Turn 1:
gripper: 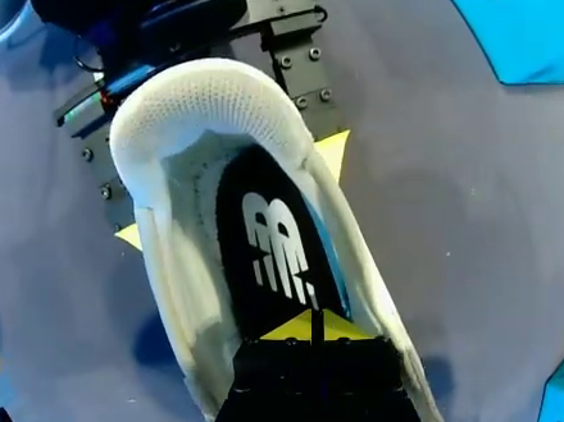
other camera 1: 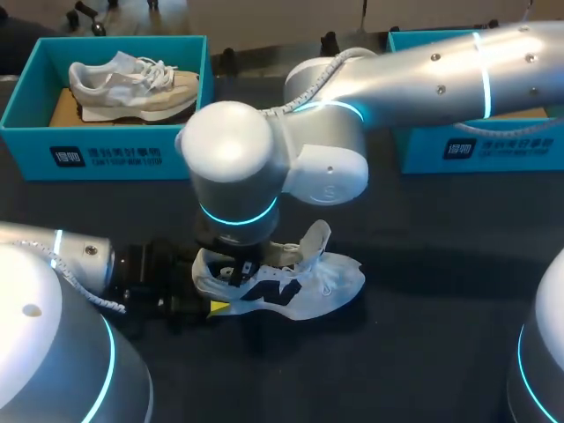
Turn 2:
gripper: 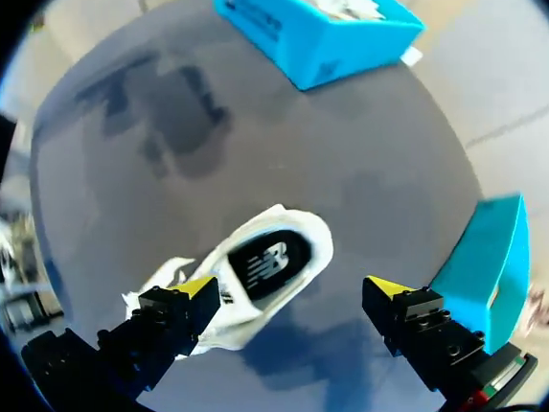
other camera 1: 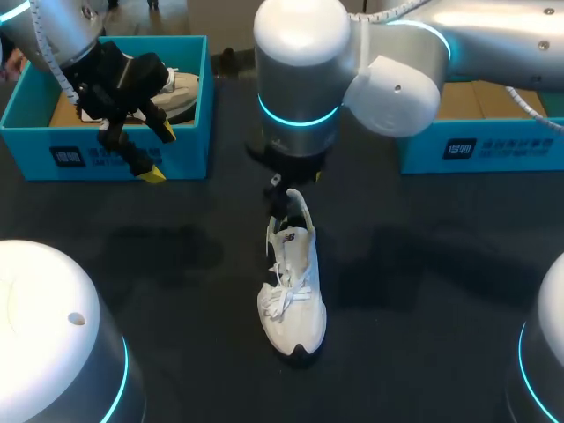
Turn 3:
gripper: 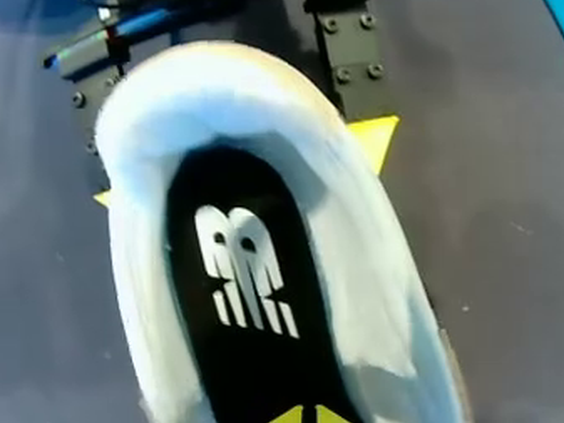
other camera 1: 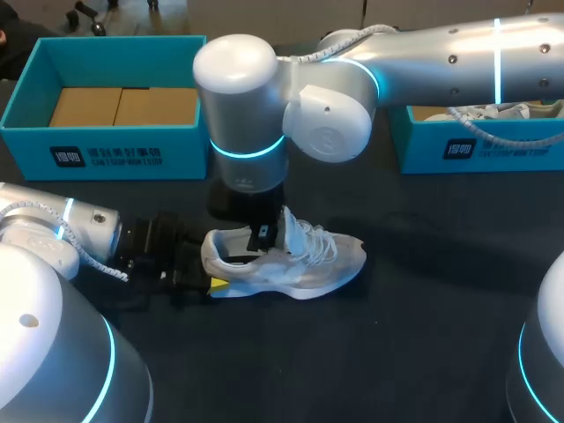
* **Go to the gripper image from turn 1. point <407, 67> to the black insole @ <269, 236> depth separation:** 6 cm.
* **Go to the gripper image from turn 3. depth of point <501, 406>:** 15 cm.
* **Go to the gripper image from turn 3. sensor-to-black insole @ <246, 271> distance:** 13 cm.
